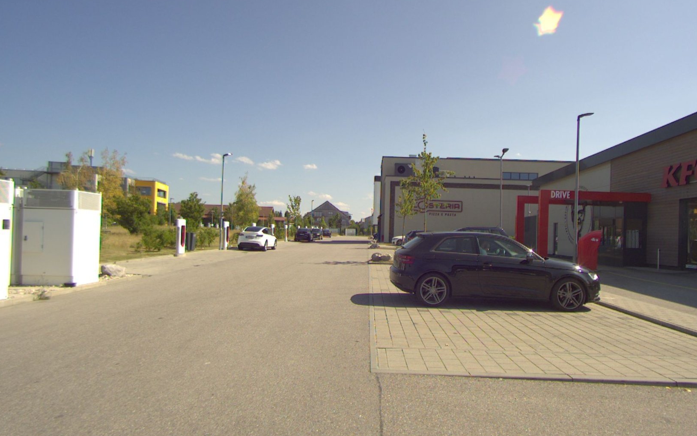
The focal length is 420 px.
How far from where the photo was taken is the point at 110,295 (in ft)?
29.8

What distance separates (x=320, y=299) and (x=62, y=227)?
6.71 meters

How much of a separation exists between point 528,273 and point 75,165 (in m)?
51.7

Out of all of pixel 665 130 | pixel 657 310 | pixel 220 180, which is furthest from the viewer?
pixel 220 180

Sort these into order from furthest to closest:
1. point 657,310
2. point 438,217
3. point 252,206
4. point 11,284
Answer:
1. point 252,206
2. point 438,217
3. point 11,284
4. point 657,310

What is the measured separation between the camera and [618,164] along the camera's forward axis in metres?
22.3

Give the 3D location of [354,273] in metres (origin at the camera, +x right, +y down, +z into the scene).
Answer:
(0.18, 1.64, 12.99)

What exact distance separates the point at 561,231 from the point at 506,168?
20.3 m

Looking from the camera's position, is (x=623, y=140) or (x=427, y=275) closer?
(x=427, y=275)

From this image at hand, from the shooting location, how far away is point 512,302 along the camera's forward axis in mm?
8553

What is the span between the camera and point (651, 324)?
6780 millimetres

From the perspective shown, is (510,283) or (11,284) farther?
(11,284)

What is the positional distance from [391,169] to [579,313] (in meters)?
41.5

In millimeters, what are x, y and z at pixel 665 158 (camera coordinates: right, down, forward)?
(14313, -2562, 18827)

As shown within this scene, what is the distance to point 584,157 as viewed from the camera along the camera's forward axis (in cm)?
2536

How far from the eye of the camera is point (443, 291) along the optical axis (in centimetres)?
807

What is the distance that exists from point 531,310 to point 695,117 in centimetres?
1511

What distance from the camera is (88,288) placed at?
32.7ft

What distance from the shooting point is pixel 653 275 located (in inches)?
539

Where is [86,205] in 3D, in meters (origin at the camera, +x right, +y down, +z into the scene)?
(-6.70, -0.29, 10.92)

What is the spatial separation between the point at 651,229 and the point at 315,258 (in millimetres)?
15879

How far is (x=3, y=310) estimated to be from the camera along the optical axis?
24.7 feet

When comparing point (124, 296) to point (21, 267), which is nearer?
point (124, 296)
